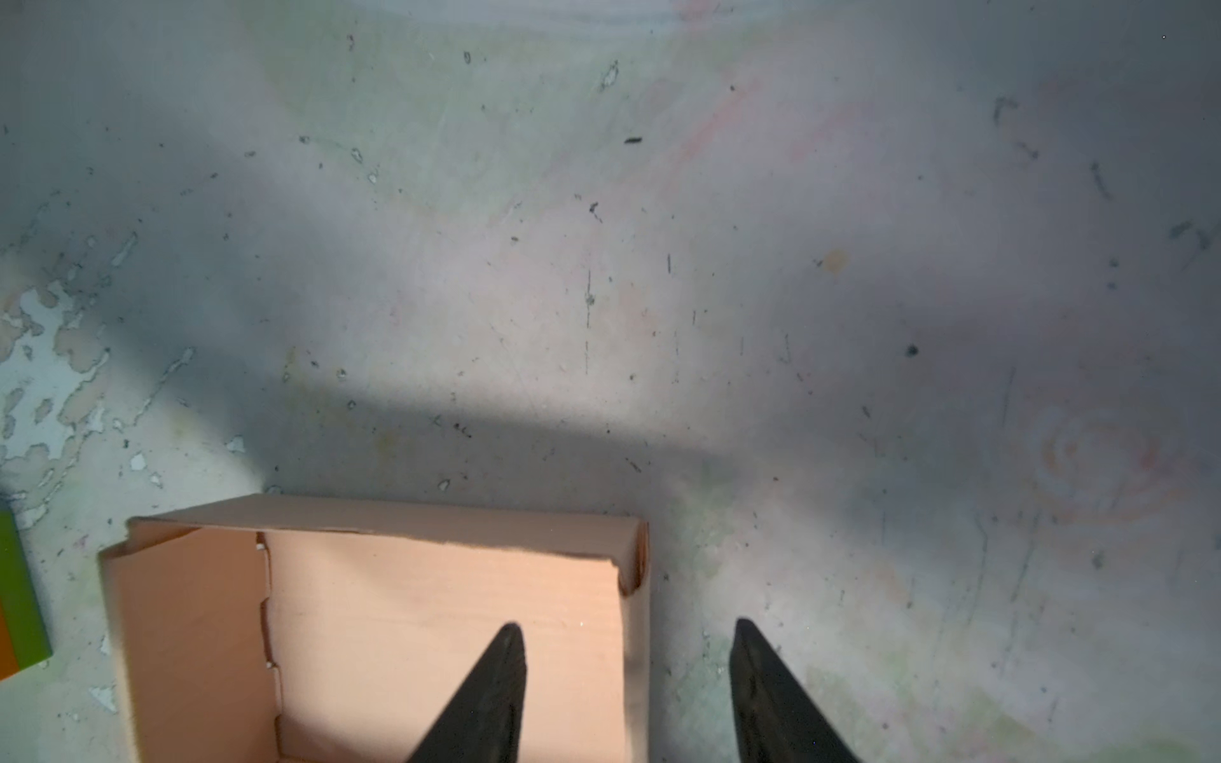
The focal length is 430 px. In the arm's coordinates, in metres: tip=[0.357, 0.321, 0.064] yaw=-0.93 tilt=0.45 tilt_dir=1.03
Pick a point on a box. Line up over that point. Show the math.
Box: pixel (307, 621)
Where the gripper would land: (643, 554)
Gap right in the picture ≈ -0.131 m
Gap up in the picture ≈ -0.033 m
Picture right, in the arm's axes = (cos(yaw), sin(yaw)) = (cos(-0.93), sin(-0.93)) = (0.598, -0.802)
Picture up, in the arm's axes = (-sin(yaw), cos(yaw)) = (0.802, 0.598)
Move = gap right * picture right + gap up * picture up = -0.131 * (0.598, -0.802) + (-0.033) * (0.802, 0.598) = (-0.105, 0.085) m
Goal = tip + move = (0.357, 0.321) + (-0.105, 0.085) = (0.252, 0.406) m
Distance to move = sqrt((-0.105)^2 + 0.085^2) = 0.135 m
Lined up to begin with (within 0.02 m)? 0.135 >= 0.02, so no
